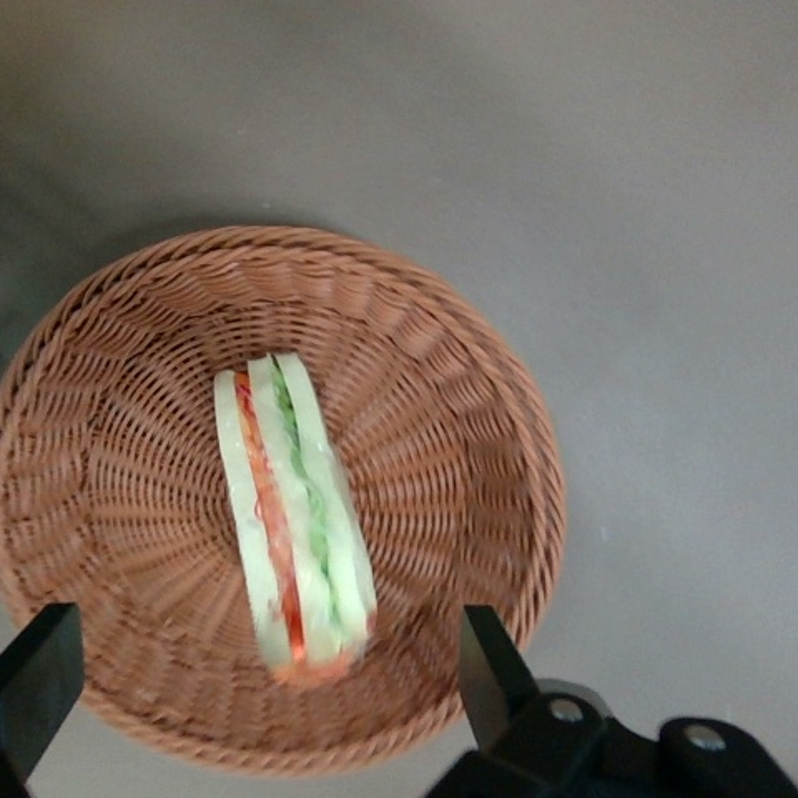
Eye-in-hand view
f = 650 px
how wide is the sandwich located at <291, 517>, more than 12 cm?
No
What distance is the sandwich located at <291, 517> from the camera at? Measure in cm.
28 cm
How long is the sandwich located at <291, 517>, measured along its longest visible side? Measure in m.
0.15 m
